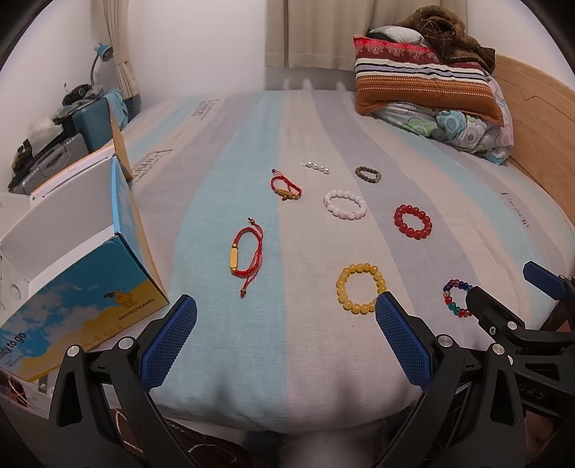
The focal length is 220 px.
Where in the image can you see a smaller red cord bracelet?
(286, 188)

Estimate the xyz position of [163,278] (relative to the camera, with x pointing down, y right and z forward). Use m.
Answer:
(0.053, -0.160, 0.254)

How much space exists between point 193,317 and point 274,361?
12.1cm

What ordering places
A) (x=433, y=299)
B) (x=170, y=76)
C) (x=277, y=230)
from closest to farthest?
(x=433, y=299), (x=277, y=230), (x=170, y=76)

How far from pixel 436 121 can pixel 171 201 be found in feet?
3.253

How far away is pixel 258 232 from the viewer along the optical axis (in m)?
0.306

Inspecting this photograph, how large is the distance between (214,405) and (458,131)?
1.038 metres

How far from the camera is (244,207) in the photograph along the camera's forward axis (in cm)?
34.7

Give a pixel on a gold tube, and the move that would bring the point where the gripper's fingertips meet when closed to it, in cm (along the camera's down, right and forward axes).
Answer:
(234, 259), offset (-0.7, -6.4, 14.0)

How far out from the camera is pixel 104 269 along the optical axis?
0.483 feet

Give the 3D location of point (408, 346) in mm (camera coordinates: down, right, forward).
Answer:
(44, 48, 70)

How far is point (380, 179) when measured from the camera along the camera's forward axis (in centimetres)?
41.7

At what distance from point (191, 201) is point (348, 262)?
0.281m

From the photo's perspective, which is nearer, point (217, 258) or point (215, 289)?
point (215, 289)

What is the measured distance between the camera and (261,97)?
0.971 m

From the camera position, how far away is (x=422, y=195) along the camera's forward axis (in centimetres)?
38.5

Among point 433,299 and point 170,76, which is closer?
point 433,299

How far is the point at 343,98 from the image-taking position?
96.9 centimetres

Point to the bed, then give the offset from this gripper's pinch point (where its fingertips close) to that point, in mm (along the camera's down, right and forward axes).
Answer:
(223, 346), offset (76, -64, 69)

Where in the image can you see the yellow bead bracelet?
[360, 287]

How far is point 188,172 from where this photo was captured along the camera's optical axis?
45.2cm
